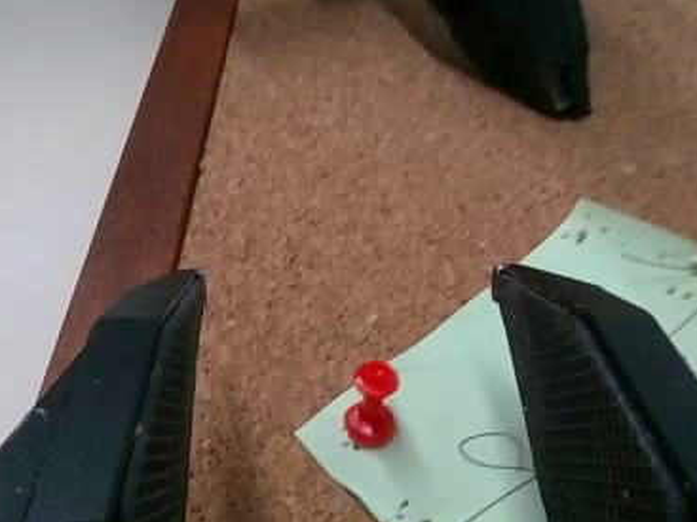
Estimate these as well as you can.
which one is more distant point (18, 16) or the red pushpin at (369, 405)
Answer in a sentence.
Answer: It would be point (18, 16).
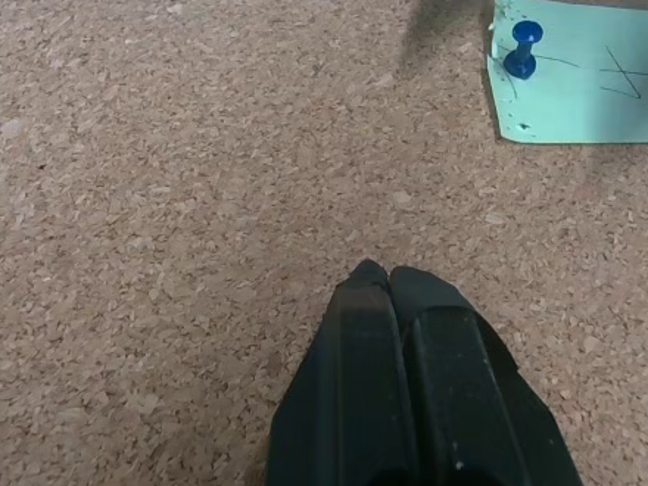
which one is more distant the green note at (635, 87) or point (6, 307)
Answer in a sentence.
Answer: It would be the green note at (635, 87).
